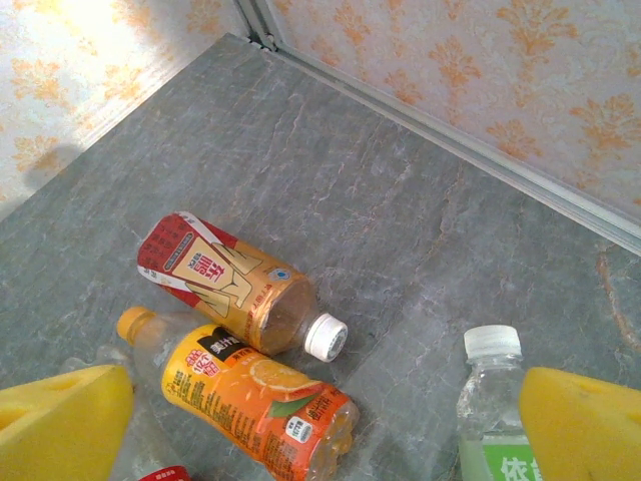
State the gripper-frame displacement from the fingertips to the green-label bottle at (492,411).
Right 91 mm, down 105 mm and forward 80 mm
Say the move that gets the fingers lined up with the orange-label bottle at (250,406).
Left 46 mm and down 125 mm
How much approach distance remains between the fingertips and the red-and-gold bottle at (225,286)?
169 mm
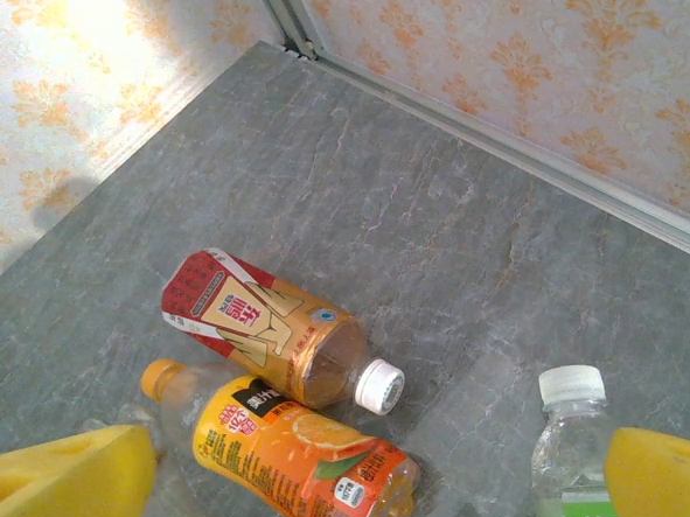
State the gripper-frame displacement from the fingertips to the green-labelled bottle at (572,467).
Right 90 mm, down 100 mm and forward 82 mm
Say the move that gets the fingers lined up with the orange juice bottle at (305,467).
Left 39 mm and down 123 mm
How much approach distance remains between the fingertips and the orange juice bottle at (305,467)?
103 mm
